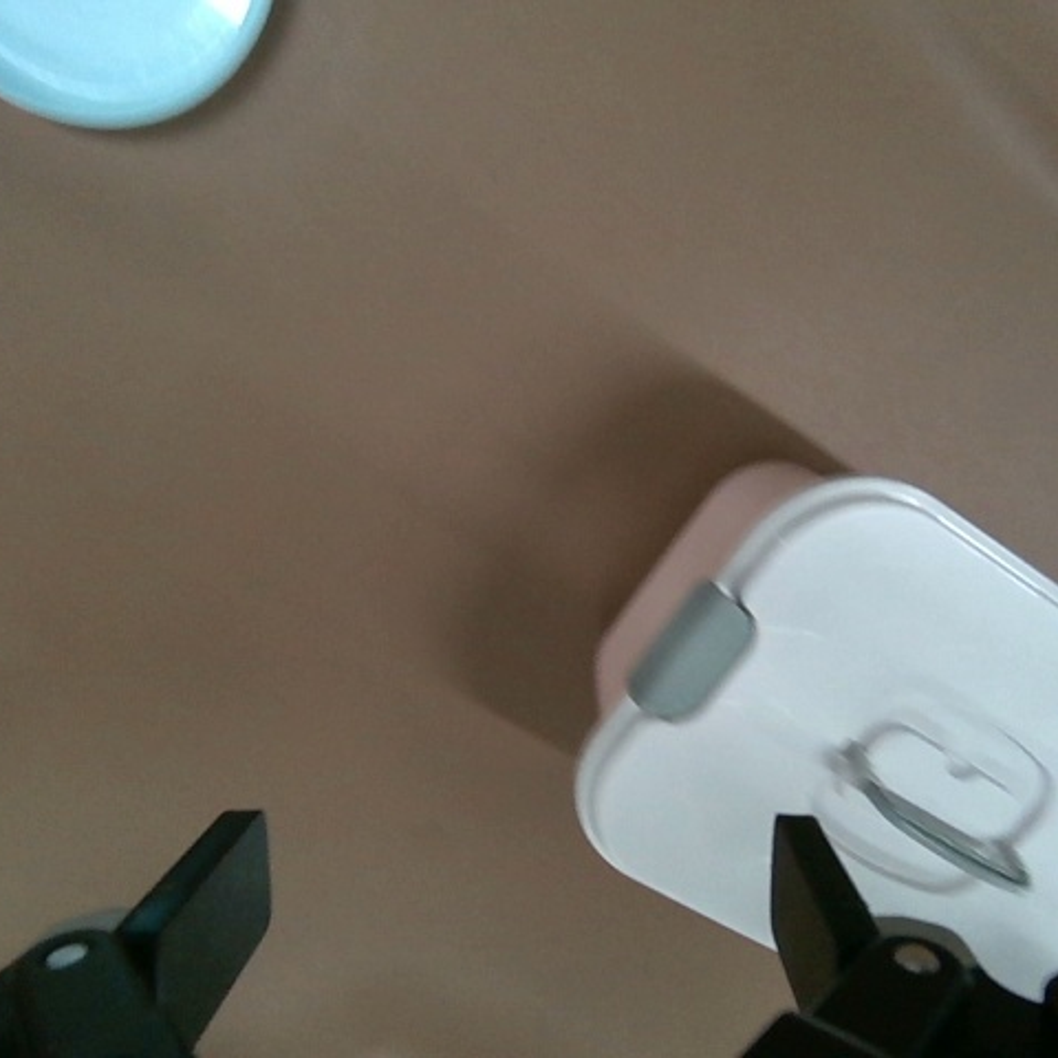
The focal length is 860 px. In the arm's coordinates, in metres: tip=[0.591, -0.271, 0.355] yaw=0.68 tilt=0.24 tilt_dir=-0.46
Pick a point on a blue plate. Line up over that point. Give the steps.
Blue plate: at (104, 42)
Where the gripper would land: (491, 460)
Error right in the picture ≈ -0.177 m
Error up in the picture ≈ 0.219 m
Picture right, in the arm's axes = (cos(yaw), sin(yaw)) = (cos(0.68), sin(0.68)) = (0.778, 0.629)
Picture up, in the arm's axes = (-sin(yaw), cos(yaw)) = (-0.629, 0.778)
Move = error right × picture right + error up × picture up = -0.177 × (0.778, 0.629) + 0.219 × (-0.629, 0.778) = (-0.275, 0.059) m
Target = tip + move = (0.591, -0.271) + (-0.275, 0.059) = (0.316, -0.212) m
Distance to move = √((-0.275)² + 0.059²) = 0.281 m
Lined up before the move (within 0.02 m)? 0.281 ≥ 0.02, so no
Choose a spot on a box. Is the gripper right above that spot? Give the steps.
Box: at (920, 660)
Where the gripper would land: (491, 460)
Error right in the picture ≈ 0.195 m
Error up in the picture ≈ -0.072 m
Picture right, in the arm's axes = (cos(yaw), sin(yaw)) = (cos(0.68), sin(0.68)) = (0.778, 0.629)
Picture up, in the arm's axes = (-sin(yaw), cos(yaw)) = (-0.629, 0.778)
Move = error right × picture right + error up × picture up = 0.195 × (0.778, 0.629) + (-0.072) × (-0.629, 0.778) = (0.197, 0.067) m
Target = tip + move = (0.591, -0.271) + (0.197, 0.067) = (0.788, -0.204) m
Distance to move = √(0.197² + 0.067²) = 0.208 m
Lined up (within 0.02 m)? 0.208 ≥ 0.02, so no
